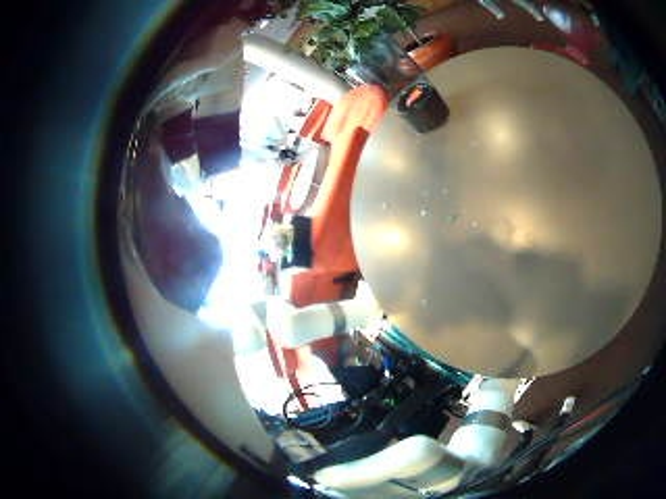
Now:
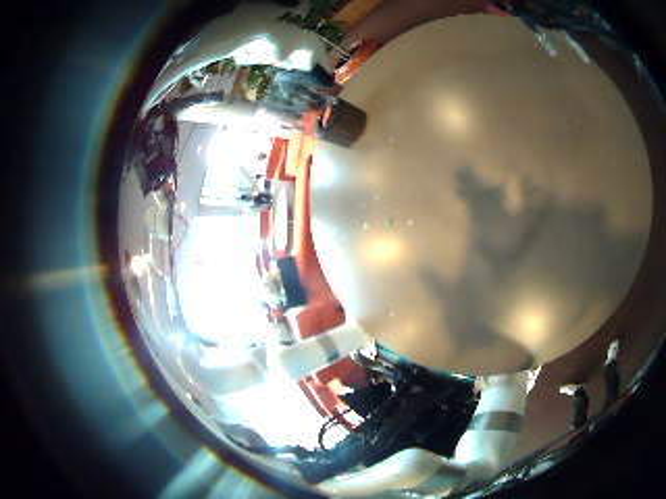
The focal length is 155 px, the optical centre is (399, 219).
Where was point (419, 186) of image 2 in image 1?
[493, 195]
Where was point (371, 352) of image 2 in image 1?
[372, 333]
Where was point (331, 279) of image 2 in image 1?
[362, 253]
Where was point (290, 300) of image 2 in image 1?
[294, 258]
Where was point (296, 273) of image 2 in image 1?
[309, 235]
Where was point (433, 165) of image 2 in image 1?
[511, 182]
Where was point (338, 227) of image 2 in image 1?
[388, 205]
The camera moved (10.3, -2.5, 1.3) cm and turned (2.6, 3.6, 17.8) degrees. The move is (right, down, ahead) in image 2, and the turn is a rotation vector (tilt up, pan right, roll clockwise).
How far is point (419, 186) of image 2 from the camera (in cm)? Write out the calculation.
Same point in image 1: (493, 195)
Lens distortion: too large to triangulate
Depth by eye: about 26.1 cm
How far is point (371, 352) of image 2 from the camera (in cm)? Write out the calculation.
Same point in image 1: (372, 333)
Lens distortion: too large to triangulate
Depth by eye: about 41.8 cm
